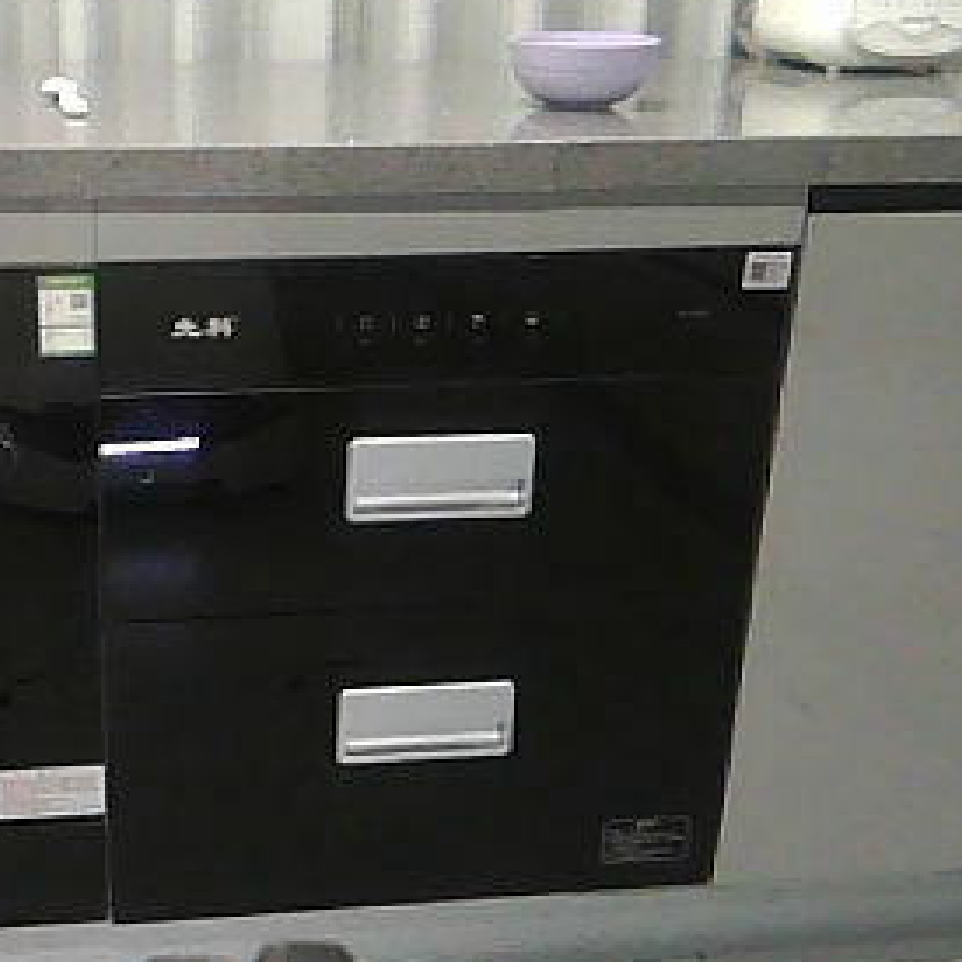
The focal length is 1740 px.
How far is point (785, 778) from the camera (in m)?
1.669
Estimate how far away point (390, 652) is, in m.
1.562
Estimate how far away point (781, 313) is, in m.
1.479
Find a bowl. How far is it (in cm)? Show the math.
Pixel: (568, 71)
Edge pixels: (512, 69), (648, 69)
Span in the image = 648 - 512 = 136 px
Physical span ≈ 12.2 cm
Distance = focal length * physical span / span in the image = 1740 * 12.2 / 136 = 156.1 cm
